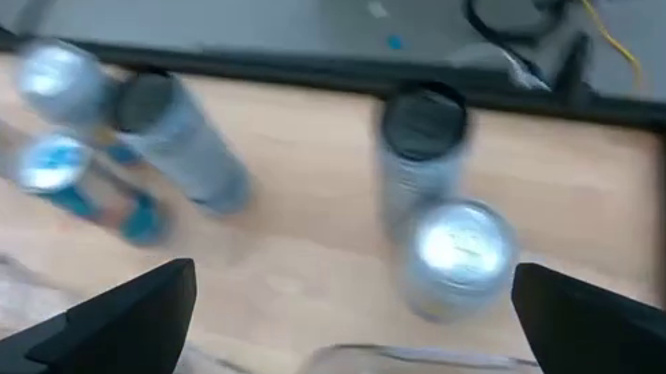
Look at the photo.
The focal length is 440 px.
Which is nearer to us in this shot, the spot at pixel column 443, row 350 or the spot at pixel column 510, row 113?
Answer:
The spot at pixel column 443, row 350
What's the distance to the spot at pixel column 72, row 298 from the camera position?
Answer:
About 15.9 inches
Need the closer of the spot at pixel column 402, row 79 and the spot at pixel column 534, row 293 to the camera.
Answer:
The spot at pixel column 534, row 293
how far is the spot at pixel column 185, row 237 from the spot at pixel column 586, row 154 in real life
Answer:
About 14.7 inches
How far is the spot at pixel column 586, row 154 from where the picture was taken?
Answer:
About 15.6 inches
Tell me the distance between the camera and the spot at pixel column 185, row 237.
Answer:
About 16.3 inches
Using depth, how far is the spot at pixel column 443, row 350 from the spot at pixel column 72, row 298?
Answer:
About 13.4 inches
